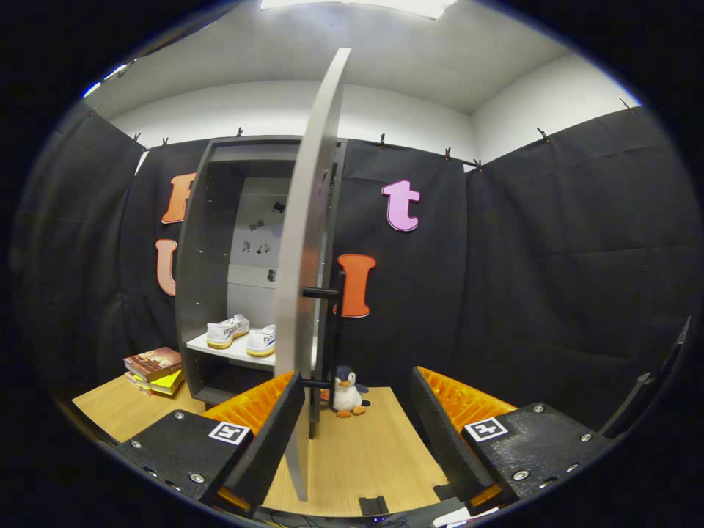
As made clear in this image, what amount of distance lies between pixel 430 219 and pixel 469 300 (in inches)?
17.78

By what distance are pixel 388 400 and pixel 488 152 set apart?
1.675 m

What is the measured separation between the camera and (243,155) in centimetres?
52.5

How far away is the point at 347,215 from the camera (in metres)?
0.963

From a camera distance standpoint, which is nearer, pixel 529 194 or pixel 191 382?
pixel 191 382

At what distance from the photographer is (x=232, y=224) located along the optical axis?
0.746 metres

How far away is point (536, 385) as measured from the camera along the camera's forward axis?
555 millimetres

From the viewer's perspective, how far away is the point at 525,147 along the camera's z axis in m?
0.718

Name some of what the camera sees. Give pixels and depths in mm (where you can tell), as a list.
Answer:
- shoes [223, 331]: 524 mm
- cabinet [199, 279]: 576 mm
- handle [321, 292]

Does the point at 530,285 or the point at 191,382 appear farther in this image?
the point at 530,285

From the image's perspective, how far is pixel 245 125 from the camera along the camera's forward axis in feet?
3.709

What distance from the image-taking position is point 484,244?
959mm

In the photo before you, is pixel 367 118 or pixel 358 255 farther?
pixel 367 118

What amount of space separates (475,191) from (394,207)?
17.62 inches

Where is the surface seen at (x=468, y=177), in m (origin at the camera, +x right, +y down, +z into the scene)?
(0.594, -0.519, 1.057)

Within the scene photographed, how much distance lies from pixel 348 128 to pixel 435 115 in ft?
2.253

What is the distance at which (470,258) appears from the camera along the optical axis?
1017mm

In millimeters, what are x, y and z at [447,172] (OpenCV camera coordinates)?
(463, -519, 1036)
